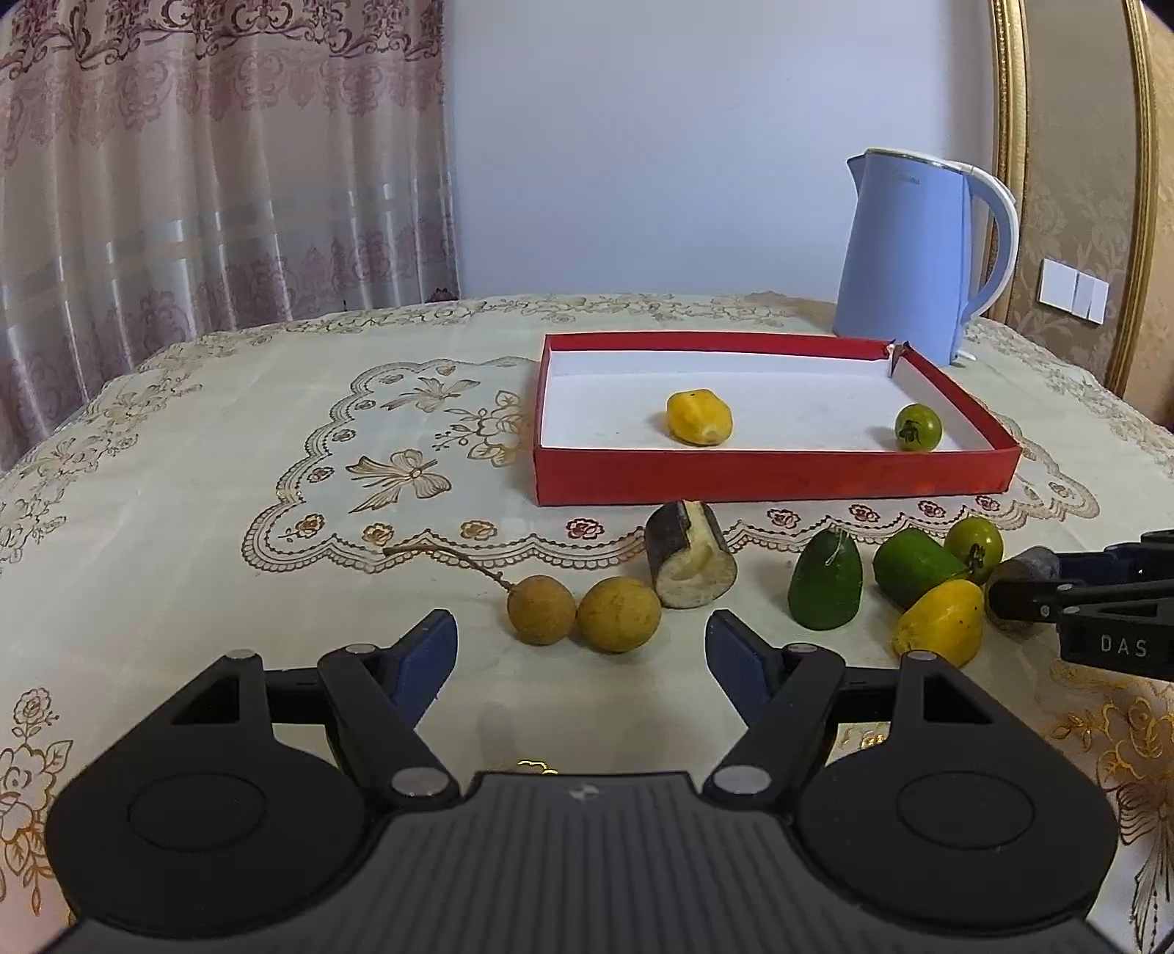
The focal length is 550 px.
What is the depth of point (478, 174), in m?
1.19
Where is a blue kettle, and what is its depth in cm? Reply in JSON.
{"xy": [910, 263], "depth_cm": 46.1}
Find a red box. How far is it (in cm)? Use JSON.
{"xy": [813, 402], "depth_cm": 39.6}
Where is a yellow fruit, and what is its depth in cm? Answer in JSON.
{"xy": [698, 415], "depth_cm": 32.8}
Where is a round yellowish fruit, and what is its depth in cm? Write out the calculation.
Location: (621, 607)
Endpoints: (577, 614), (660, 614)
Apparent span = 660 - 577 = 83 px
Physical span: about 3.2 cm
Depth = focal length * physical span / apparent span = 550 * 3.2 / 83 = 21.2 cm
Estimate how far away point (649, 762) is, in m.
0.17
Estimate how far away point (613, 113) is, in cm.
104.1
